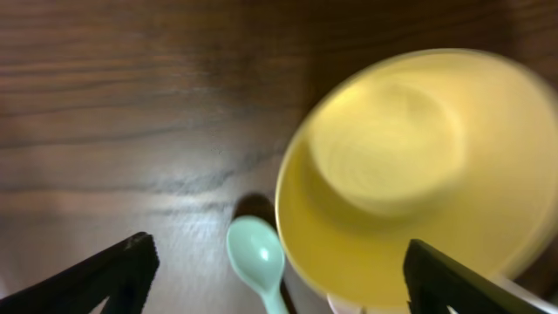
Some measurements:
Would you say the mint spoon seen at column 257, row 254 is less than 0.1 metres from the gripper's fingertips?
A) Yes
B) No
A

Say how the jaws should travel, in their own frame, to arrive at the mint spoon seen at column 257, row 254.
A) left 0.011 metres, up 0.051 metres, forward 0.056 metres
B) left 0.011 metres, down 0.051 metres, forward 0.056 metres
B

